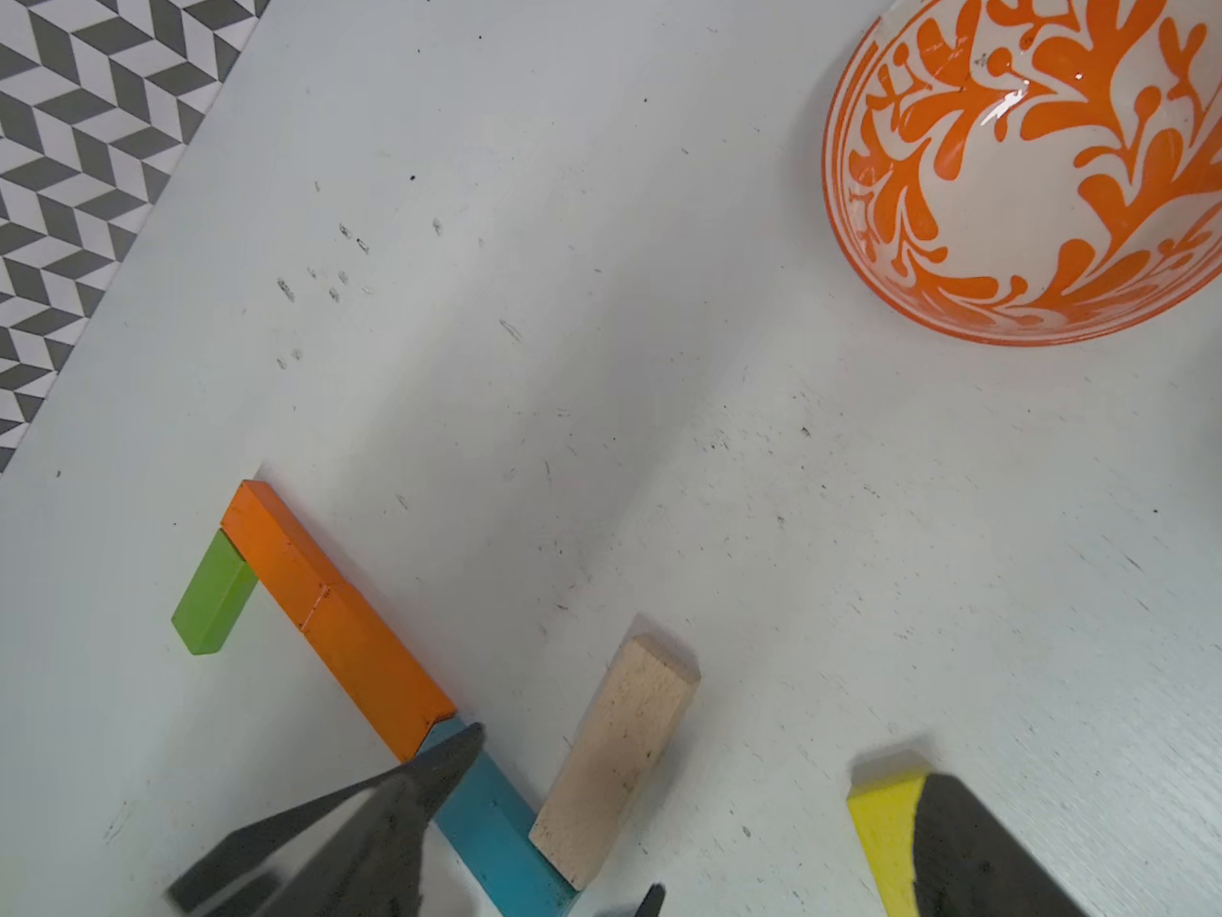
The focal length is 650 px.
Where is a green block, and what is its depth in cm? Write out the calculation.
Location: (214, 593)
Endpoints: (188, 648), (239, 552)
Size in the image = √((239 - 188)² + (648 - 552)²) = 109 px
Physical size ≈ 5.8 cm
Depth = focal length × physical size / size in the image = 650 × 5.8 / 109 = 34.6 cm
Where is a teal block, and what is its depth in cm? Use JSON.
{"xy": [493, 824], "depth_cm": 26.4}
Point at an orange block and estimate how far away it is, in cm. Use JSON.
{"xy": [331, 617], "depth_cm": 31.4}
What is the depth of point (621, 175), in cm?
29.2
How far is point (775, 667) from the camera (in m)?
0.236
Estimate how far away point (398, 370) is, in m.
0.332
